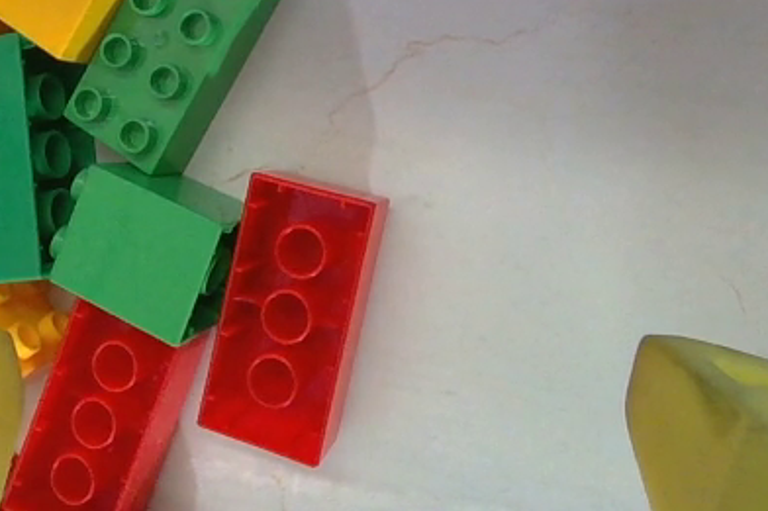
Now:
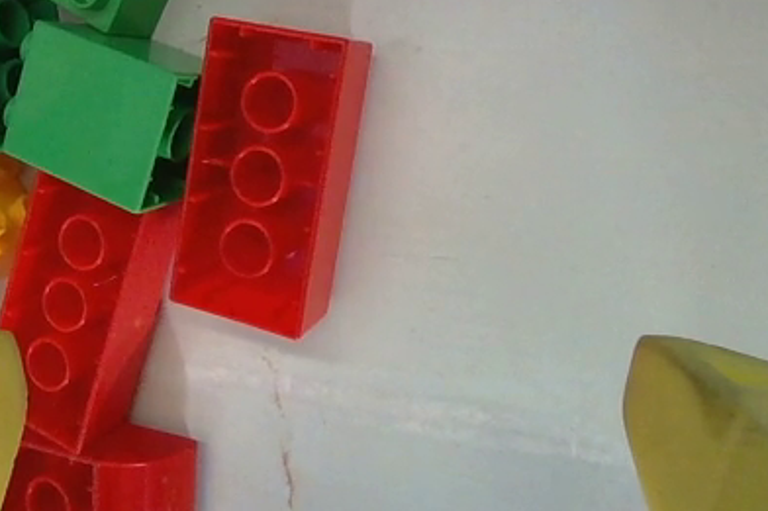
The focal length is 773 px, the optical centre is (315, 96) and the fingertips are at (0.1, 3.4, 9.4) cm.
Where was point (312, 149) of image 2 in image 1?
[337, 296]
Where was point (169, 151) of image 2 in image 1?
[205, 287]
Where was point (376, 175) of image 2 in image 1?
[386, 315]
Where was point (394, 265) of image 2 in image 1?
[400, 397]
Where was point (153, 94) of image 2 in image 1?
[198, 239]
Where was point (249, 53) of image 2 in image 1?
[284, 206]
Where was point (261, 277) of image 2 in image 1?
[285, 407]
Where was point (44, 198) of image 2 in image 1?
[80, 322]
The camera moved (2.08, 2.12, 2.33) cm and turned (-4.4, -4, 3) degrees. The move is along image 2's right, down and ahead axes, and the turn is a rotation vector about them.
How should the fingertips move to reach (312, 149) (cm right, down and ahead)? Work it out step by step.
In image 1: (337, 296)
Lens distortion: small
Without the rotation = (337, 296) rotated by (4.4, 4, -3) degrees = (399, 232)
Disparity in x = 399 - 312 = 87 px
Pixels from centre = 399 - 315 = 84 px
Depth = (focal length * move right - pixels from centre * move ahead) / disparity = (773 * 2.08 - 84 * 2.33) / 87 = (1607.84 - 195.72) / 87 = 1412.12 / 87 = 16.2 cm
Right of the camera = (x - centre x) * depth / focal length = (312 - 315) * 16.2 / 773 = -0.1 cm
Down from the camera = (y - centre y) * depth / focal length = (149 - 96) * 16.2 / 773 = 1.1 cm
Offset = (right, down, depth) - fingertips = (-0.1, 1.1, 16.2) - (0.1, 3.4, 9.4) = (-0.2, -2.3, 6.8) cm
Between the fingers? no
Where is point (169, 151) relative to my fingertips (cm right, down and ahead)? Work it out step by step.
In image 1: (205, 287)
Lens distortion: small
Without the rotation = (205, 287) rotated by (4.4, 4, -3) degrees = (269, 228)
Disparity in x = 269 - 169 = 100 px
Pixels from centre = 269 - 315 = -46 px
Depth = (focal length * move right - pixels from centre * move ahead) / disparity = (773 * 2.08 - (-46) * 2.33) / 100 = (1607.84 - (-107.18)) / 100 = 1715.02 / 100 = 17.2 cm
Right of the camera = (x - centre x) * depth / focal length = (169 - 315) * 17.2 / 773 = -3.2 cm
Down from the camera = (y - centre y) * depth / focal length = (151 - 96) * 17.2 / 773 = 1.2 cm
Offset = (right, down, depth) - fingertips = (-3.2, 1.2, 17.2) - (0.1, 3.4, 9.4) = (-3.3, -2.2, 7.8) cm
Between the fingers? no
